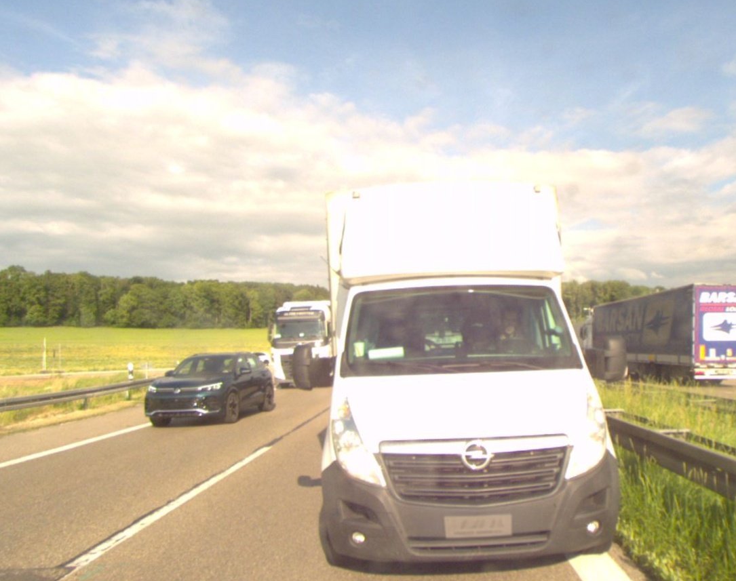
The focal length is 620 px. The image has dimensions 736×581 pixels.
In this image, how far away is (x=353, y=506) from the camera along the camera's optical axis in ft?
12.0

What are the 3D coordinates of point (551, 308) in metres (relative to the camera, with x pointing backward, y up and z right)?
(-4.89, -0.15, 1.52)

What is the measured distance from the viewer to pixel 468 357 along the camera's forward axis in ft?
18.5

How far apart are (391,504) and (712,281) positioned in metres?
21.2

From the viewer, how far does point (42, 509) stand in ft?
23.9

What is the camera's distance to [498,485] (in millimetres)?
3317

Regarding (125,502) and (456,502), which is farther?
(125,502)

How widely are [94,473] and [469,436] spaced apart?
298 inches

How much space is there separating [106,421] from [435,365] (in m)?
14.6

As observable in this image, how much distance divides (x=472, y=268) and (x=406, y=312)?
0.64 metres

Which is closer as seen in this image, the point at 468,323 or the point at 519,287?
the point at 519,287

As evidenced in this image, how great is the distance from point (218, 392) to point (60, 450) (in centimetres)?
319

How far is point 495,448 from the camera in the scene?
11.3ft

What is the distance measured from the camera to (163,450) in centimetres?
1137

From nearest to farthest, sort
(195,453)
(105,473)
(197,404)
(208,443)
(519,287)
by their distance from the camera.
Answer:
(519,287) < (105,473) < (195,453) < (208,443) < (197,404)

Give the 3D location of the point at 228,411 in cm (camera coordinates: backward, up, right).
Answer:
(-1400, -273, -301)

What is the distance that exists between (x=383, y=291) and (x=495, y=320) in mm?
1371

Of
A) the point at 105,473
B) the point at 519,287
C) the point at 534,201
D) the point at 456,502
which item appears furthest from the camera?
the point at 105,473

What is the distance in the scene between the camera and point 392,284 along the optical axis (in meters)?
4.93

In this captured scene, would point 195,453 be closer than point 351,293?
No

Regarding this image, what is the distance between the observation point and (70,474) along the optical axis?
949cm

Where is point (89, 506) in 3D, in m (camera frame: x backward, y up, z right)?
(-7.24, -2.48, -3.13)

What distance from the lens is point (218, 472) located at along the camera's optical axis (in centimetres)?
886
